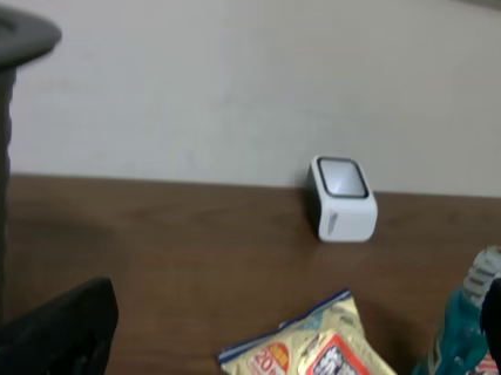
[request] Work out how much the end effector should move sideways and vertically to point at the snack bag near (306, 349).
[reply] It needs 8 millimetres to the right and 191 millimetres down.
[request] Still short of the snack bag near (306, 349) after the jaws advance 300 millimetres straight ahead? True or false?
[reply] False.
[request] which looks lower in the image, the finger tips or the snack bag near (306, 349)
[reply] The snack bag near (306, 349) is lower in the image.
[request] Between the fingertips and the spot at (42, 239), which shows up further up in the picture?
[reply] The spot at (42, 239) is further up in the picture.
